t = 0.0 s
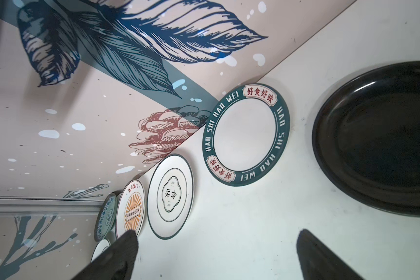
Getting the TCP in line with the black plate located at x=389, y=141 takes 192 mm to the right and 8 mm up.
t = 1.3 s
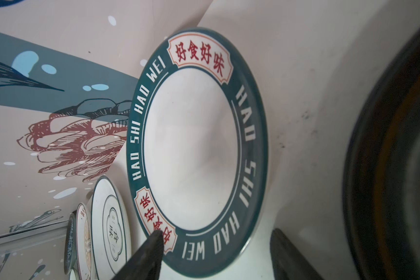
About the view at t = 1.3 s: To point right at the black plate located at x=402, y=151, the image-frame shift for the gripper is up.
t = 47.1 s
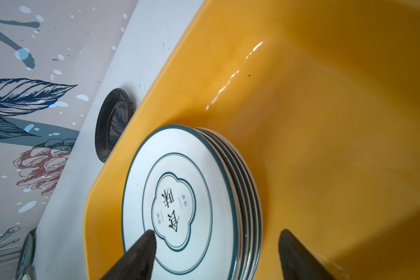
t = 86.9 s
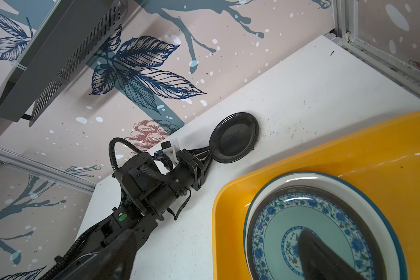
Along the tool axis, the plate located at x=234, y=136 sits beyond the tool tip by 351 mm.
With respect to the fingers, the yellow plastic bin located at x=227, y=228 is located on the right.
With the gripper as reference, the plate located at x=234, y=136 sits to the right.
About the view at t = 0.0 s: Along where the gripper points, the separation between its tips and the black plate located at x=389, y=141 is 98 mm.
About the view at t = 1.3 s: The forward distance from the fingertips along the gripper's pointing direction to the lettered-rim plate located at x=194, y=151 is 61 mm.
